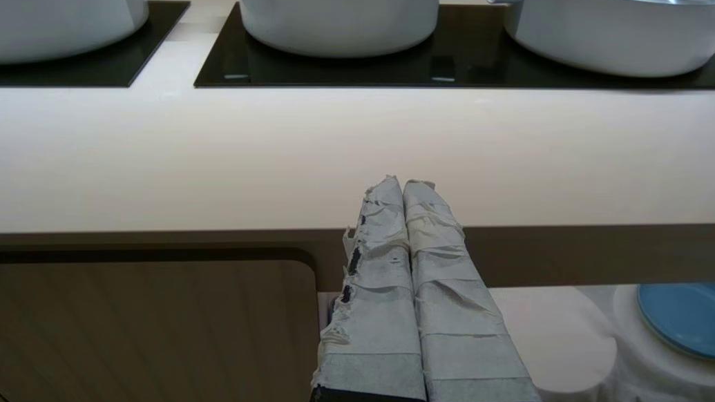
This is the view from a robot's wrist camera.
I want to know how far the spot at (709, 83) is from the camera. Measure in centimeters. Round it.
63 cm.
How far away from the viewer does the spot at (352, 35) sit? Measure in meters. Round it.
Somewhere near 0.62 m.
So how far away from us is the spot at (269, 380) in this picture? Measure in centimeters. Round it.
Its depth is about 53 cm.
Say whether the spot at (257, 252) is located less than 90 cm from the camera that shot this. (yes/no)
Yes
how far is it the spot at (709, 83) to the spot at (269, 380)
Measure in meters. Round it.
Just about 0.72 m.
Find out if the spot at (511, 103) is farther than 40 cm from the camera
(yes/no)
Yes
